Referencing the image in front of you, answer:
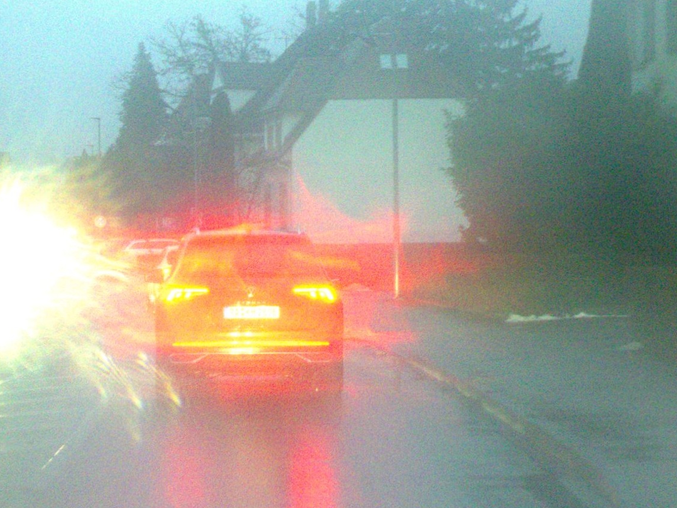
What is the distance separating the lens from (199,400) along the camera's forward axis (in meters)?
18.7

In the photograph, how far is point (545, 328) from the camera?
1334 inches

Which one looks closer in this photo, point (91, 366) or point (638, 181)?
point (91, 366)

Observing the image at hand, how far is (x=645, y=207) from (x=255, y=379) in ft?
53.3

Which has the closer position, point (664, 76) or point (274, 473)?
point (274, 473)

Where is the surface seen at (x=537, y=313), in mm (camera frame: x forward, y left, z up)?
(33990, -3281, -969)

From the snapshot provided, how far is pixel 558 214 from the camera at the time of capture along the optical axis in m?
34.9

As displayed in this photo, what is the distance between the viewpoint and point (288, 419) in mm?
18685

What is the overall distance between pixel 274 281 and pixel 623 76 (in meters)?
23.1

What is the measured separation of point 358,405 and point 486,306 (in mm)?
19105

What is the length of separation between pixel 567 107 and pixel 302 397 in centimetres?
1655

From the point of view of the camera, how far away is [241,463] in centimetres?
1871

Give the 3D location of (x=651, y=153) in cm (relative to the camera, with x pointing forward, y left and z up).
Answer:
(3369, -511, 162)

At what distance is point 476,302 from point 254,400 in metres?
19.8

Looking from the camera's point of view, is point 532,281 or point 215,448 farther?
point 532,281

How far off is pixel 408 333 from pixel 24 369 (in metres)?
7.30

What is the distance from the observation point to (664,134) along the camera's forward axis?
33769mm

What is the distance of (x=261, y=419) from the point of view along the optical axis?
1875cm

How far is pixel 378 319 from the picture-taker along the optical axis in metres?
18.8

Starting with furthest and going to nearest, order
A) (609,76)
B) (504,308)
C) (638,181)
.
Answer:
1. (609,76)
2. (504,308)
3. (638,181)

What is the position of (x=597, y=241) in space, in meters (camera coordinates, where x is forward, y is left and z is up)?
(34.04, -4.28, 0.21)

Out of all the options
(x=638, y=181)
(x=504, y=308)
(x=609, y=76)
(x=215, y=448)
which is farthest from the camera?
(x=609, y=76)

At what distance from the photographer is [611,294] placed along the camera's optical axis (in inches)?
1358
